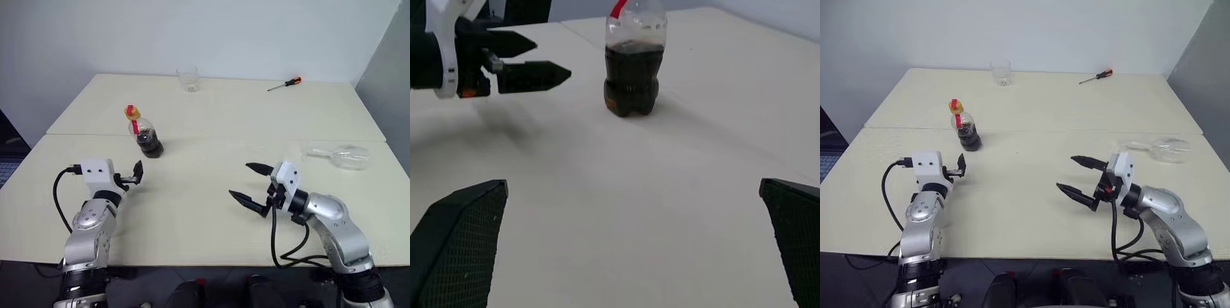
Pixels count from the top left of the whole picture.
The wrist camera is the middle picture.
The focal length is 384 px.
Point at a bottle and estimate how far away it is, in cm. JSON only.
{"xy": [636, 38], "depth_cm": 37.5}
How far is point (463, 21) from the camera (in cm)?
31.8
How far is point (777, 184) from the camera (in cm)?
9.5
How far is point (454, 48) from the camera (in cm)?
31.6
